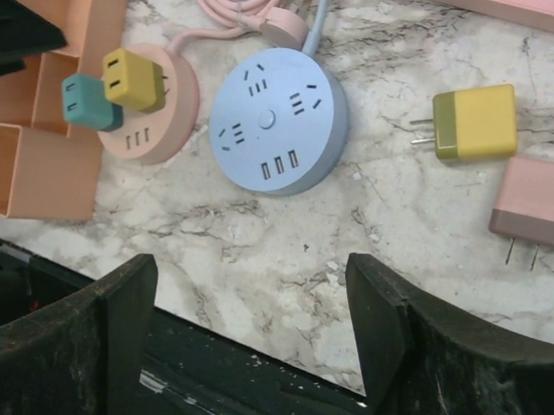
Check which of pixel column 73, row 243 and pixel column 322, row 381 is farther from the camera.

pixel column 73, row 243

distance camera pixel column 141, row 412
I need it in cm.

40.6

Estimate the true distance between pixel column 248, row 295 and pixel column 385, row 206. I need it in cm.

13.4

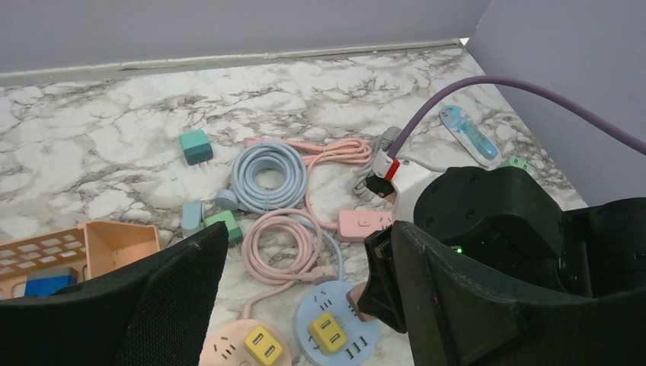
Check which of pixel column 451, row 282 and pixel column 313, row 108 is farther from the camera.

pixel column 313, row 108

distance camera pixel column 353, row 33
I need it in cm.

74.4

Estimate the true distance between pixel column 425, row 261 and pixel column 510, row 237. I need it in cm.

11.1

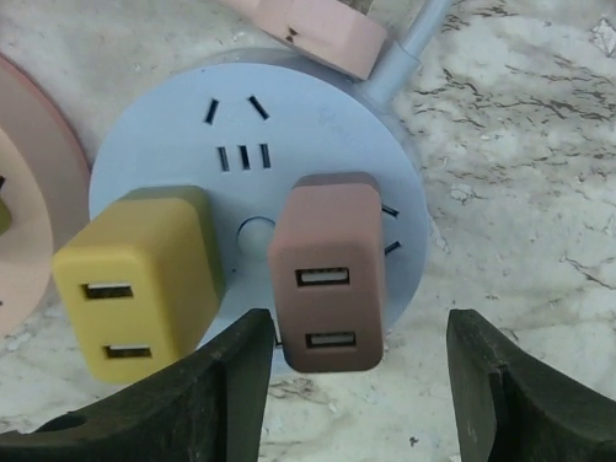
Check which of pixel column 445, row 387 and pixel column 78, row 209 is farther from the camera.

pixel column 445, row 387

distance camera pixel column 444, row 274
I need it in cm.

20.2

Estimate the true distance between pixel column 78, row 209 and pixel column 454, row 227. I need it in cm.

13.2

